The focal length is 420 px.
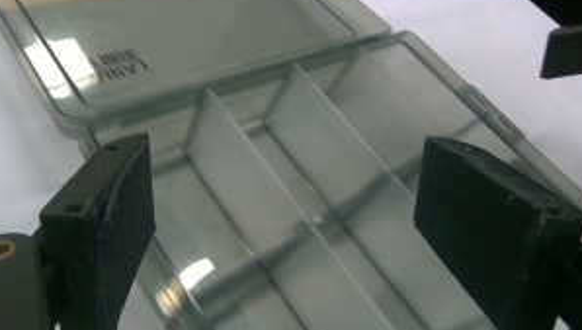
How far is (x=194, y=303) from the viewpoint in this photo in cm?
11.3

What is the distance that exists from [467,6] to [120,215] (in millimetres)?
423

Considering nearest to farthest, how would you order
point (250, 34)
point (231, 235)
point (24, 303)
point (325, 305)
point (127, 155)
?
point (24, 303)
point (127, 155)
point (325, 305)
point (231, 235)
point (250, 34)

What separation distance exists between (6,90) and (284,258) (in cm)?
13.7

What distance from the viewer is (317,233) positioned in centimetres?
14.1

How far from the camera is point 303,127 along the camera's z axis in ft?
0.650

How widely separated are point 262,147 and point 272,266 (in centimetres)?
6.5

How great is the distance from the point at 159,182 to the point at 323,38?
0.538 feet

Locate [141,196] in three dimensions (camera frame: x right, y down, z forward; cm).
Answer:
(-3.2, 0.7, 8.6)

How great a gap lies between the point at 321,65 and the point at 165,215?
0.107m

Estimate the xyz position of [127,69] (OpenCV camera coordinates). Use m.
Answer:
(-0.080, -0.047, 0.198)

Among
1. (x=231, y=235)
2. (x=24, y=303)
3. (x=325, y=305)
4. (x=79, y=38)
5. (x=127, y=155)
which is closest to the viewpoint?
(x=24, y=303)

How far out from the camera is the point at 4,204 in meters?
0.143

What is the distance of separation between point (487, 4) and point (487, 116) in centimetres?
24.8

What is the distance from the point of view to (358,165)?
0.182 metres

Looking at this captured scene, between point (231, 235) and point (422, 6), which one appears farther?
point (422, 6)

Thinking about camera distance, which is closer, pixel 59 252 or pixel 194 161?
pixel 59 252

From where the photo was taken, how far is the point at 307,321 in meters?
0.162

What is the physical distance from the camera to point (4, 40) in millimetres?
181

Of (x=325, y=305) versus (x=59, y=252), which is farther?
(x=325, y=305)

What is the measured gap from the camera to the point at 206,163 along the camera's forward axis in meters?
0.177

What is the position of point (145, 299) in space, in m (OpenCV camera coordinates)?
(-0.052, 0.048, 0.147)

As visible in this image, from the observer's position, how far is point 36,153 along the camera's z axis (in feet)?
0.520
